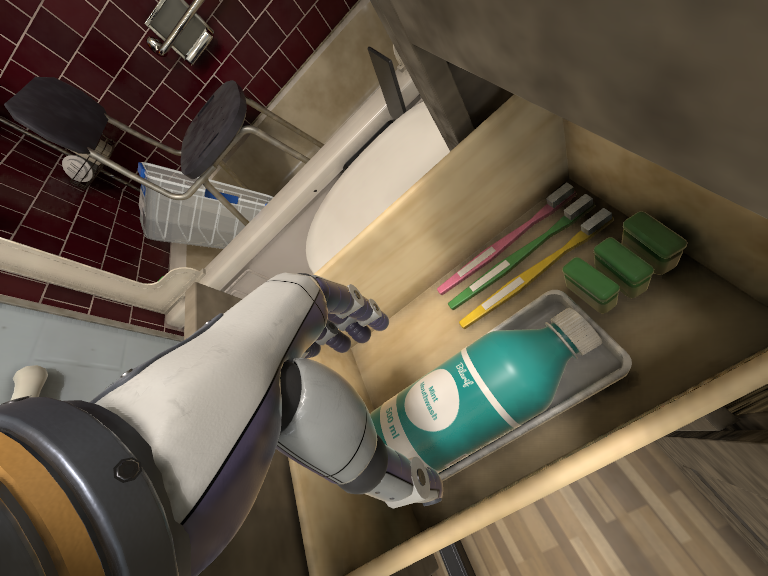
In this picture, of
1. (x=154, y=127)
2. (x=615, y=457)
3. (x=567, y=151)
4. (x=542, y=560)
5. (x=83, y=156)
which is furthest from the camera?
(x=154, y=127)

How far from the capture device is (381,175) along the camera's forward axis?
2.251 ft

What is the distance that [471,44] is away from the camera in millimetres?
150

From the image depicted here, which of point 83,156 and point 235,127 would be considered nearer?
point 235,127

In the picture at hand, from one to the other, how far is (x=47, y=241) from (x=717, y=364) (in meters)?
1.638

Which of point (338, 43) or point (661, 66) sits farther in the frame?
point (338, 43)

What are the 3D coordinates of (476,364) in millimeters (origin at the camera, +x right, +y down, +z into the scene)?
(76, 63, 248)

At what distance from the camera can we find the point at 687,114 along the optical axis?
0.267ft

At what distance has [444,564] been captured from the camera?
68.4cm

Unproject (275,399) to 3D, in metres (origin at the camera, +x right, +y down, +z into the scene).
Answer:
(-0.030, 0.030, 0.082)

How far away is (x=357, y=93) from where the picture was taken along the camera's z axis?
4.930 feet

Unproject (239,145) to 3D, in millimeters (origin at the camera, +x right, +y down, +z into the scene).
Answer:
(-714, -704, 1495)

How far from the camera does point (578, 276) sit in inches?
10.23

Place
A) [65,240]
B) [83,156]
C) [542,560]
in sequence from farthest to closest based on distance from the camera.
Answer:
[83,156], [65,240], [542,560]

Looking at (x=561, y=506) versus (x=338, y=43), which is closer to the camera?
(x=561, y=506)

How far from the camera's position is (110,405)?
6.6 centimetres

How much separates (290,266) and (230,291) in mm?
253

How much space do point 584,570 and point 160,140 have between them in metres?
2.048

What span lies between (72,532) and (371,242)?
0.268 meters

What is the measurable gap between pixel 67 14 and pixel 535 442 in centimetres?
181.5

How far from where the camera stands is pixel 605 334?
248 millimetres

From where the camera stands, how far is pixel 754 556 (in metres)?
0.493

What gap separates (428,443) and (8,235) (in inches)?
56.81
